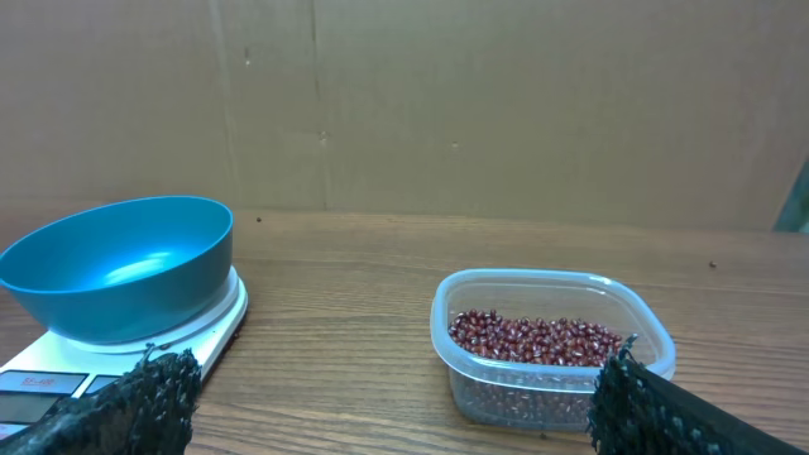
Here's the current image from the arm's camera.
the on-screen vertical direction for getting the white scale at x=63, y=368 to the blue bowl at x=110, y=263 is up
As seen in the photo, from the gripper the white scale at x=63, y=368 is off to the left.
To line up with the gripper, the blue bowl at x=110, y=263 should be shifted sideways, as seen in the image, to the right.
